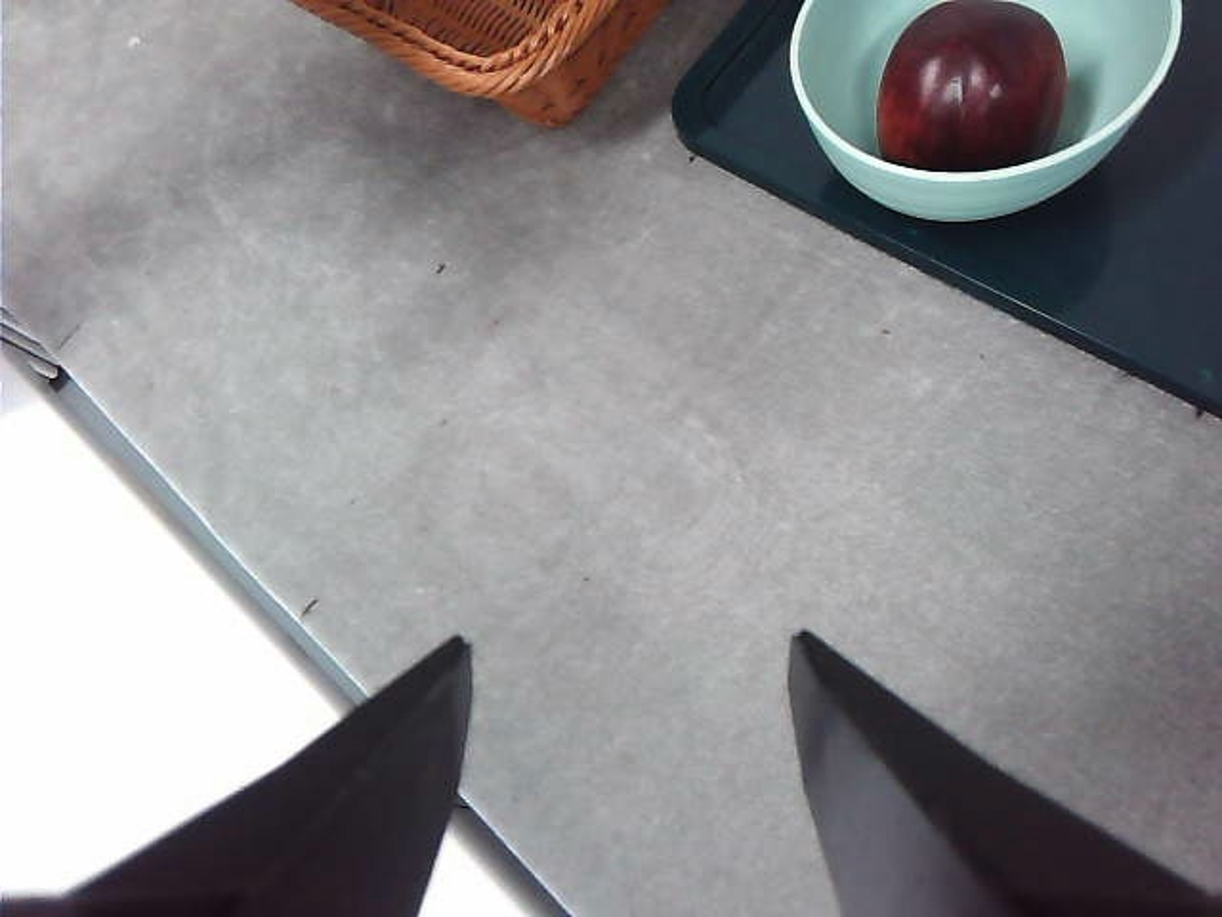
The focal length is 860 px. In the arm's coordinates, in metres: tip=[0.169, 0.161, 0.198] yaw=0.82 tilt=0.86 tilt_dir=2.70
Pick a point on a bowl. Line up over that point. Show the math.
Bowl: pixel (1119, 119)
Going straight down, the gripper lands at: (804, 771)
Offset right in the image ≈ 0.116 m
Offset up in the image ≈ 0.175 m
Image right, in the arm's axes = (cos(yaw), sin(yaw)) = (cos(0.82), sin(0.82)) = (0.682, 0.731)
Image up, in the arm's axes = (-sin(yaw), cos(yaw)) = (-0.731, 0.682)
Move = offset right × image right + offset up × image up = 0.116 × (0.682, 0.731) + 0.175 × (-0.731, 0.682) = (-0.049, 0.204) m
New position = tip + move = (0.169, 0.161) + (-0.049, 0.204) = (0.120, 0.365) m
Length of the move = √((-0.049)² + 0.204²) = 0.210 m
Lined up before moving (within 0.02 m)? 0.210 ≥ 0.02, so no
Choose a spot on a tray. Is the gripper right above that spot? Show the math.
Tray: pixel (1127, 251)
Going straight down, the gripper lands at: (804, 771)
Offset right in the image ≈ 0.125 m
Offset up in the image ≈ 0.168 m
Image right, in the arm's axes = (cos(yaw), sin(yaw)) = (cos(0.82), sin(0.82)) = (0.682, 0.731)
Image up, in the arm's axes = (-sin(yaw), cos(yaw)) = (-0.731, 0.682)
Move = offset right × image right + offset up × image up = 0.125 × (0.682, 0.731) + 0.168 × (-0.731, 0.682) = (-0.038, 0.206) m
New position = tip + move = (0.169, 0.161) + (-0.038, 0.206) = (0.131, 0.367) m
Length of the move = √((-0.038)² + 0.206²) = 0.209 m
Lined up (within 0.02 m)? 0.209 ≥ 0.02, so no
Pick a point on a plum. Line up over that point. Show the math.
Plum: pixel (970, 83)
Going straight down, the gripper lands at: (804, 771)
Offset right in the image ≈ 0.077 m
Offset up in the image ≈ 0.200 m
Image right, in the arm's axes = (cos(yaw), sin(yaw)) = (cos(0.82), sin(0.82)) = (0.682, 0.731)
Image up, in the arm's axes = (-sin(yaw), cos(yaw)) = (-0.731, 0.682)
Move = offset right × image right + offset up × image up = 0.077 × (0.682, 0.731) + 0.200 × (-0.731, 0.682) = (-0.094, 0.193) m
New position = tip + move = (0.169, 0.161) + (-0.094, 0.193) = (0.075, 0.354) m
Length of the move = √((-0.094)² + 0.193²) = 0.215 m
Lined up before moving (within 0.02 m)? 0.215 ≥ 0.02, so no
